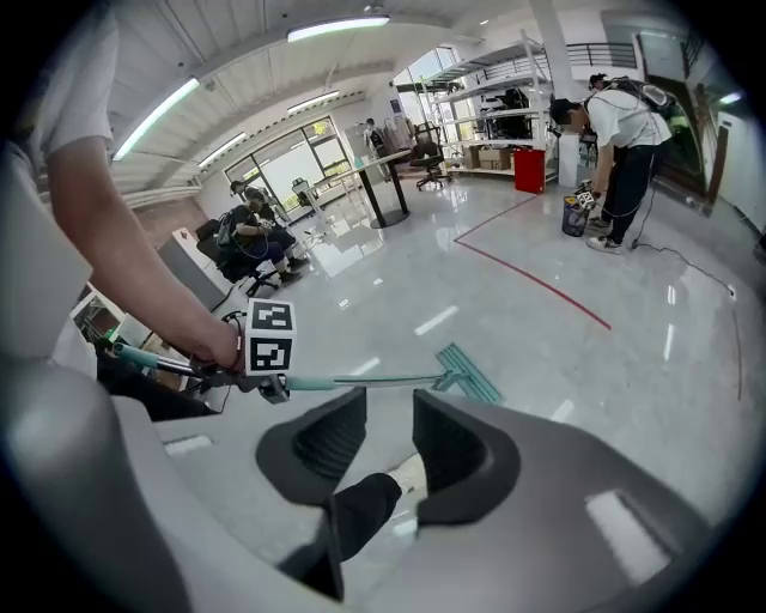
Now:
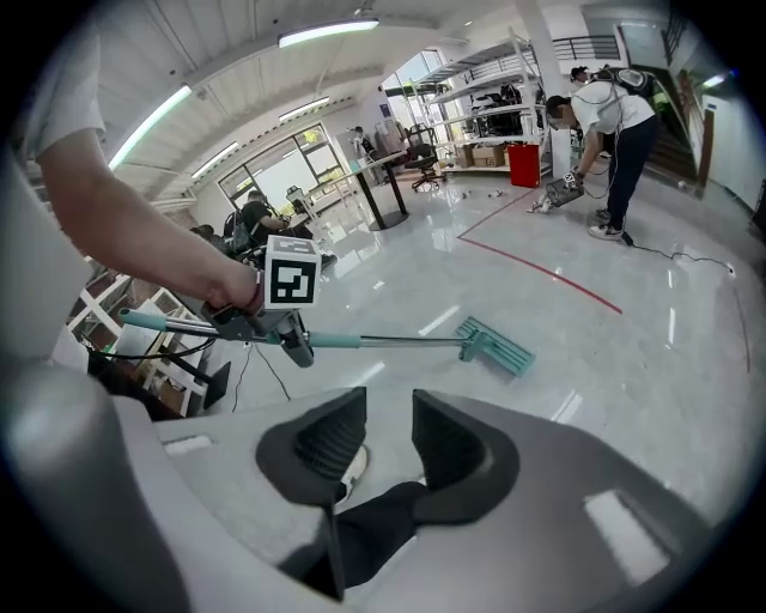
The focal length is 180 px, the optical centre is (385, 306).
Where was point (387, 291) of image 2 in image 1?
[383, 290]
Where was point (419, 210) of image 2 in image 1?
[421, 209]
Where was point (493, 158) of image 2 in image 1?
[499, 161]
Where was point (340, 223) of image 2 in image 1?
[344, 217]
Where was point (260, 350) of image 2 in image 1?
hidden
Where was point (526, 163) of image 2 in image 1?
[531, 168]
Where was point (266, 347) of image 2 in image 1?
hidden
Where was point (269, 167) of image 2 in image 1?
[277, 157]
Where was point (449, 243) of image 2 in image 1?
[450, 244]
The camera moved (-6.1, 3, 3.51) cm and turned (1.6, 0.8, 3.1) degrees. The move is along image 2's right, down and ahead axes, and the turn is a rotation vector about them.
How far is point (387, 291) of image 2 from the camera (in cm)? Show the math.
Match in image 1: (383, 290)
Lens distortion: small
Corrected for the turn = (383, 290) rotated by (-1.6, -0.8, -3.1) degrees = (380, 295)
Disparity in x = 380 - 387 = -7 px, too small to triangulate
Depth ~ 118.9 cm
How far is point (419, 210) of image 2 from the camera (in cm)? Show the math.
Match in image 1: (421, 209)
Lens distortion: too large to triangulate
Depth ~ 195.8 cm
